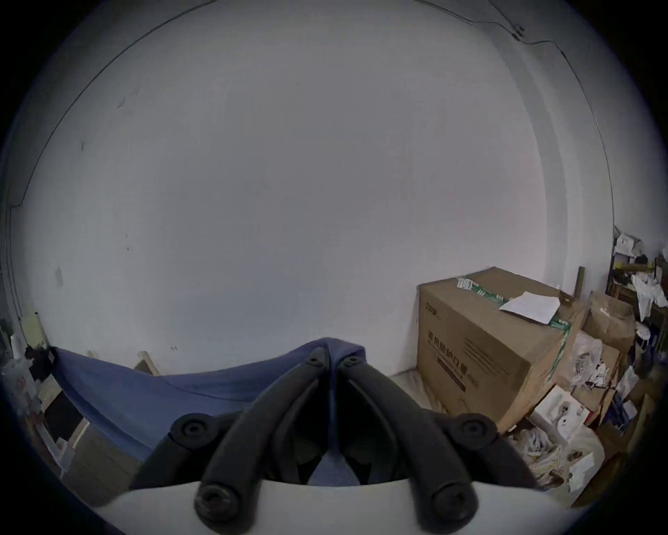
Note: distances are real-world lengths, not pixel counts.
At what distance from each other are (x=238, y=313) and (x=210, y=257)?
0.845ft

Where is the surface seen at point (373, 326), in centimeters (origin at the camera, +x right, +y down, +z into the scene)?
(18.1, 26.5, 85.9)

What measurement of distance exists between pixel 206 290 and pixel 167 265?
222mm

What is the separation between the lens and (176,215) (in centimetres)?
62.1

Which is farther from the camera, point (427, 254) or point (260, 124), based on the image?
point (427, 254)

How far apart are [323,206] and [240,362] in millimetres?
797

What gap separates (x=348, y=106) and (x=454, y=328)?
0.943m

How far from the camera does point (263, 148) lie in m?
0.622

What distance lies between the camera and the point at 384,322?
86.3cm

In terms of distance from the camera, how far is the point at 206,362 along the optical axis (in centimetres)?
78.2

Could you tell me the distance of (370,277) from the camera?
801 mm

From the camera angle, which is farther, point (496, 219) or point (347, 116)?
point (496, 219)

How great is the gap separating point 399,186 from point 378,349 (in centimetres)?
74.3

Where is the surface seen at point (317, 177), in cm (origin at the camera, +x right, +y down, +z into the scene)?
(-6.2, -33.1, 67.9)

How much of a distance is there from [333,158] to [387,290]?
57.9cm

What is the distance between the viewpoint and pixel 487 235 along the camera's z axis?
0.850m

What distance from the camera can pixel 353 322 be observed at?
33.00 inches

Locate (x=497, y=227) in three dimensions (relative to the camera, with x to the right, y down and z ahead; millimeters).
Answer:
(920, -224, 851)

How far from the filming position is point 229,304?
0.738 m

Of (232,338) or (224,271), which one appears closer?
(224,271)

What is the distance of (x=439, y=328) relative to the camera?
709 millimetres
